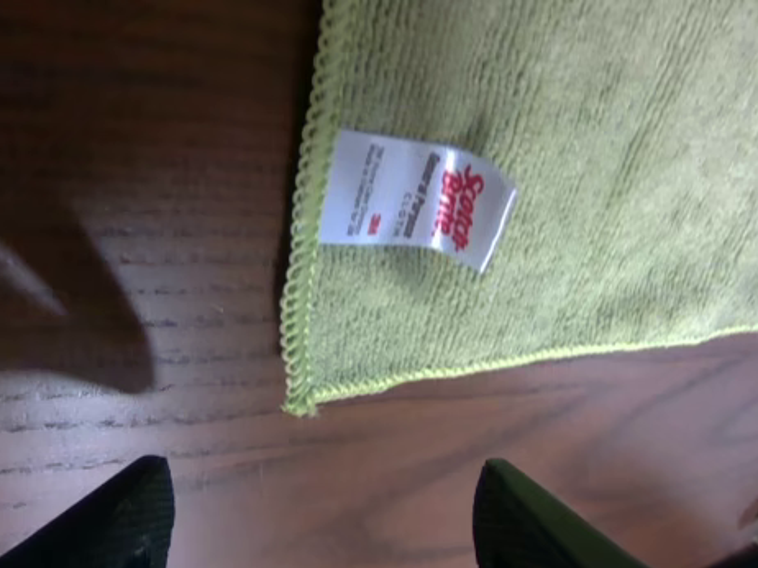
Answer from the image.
[request] To point directly at the white tag, which way does the arm need to shift in the wrist camera view, upward or downward?
[reply] up
[request] in the cam frame, jaws up or down toward the cloth at <648, 107>
[reply] up
[request] How far forward is the cloth at <648, 107>, measured from the fingertips along where the gripper points, in mm?
[reply] 59 mm
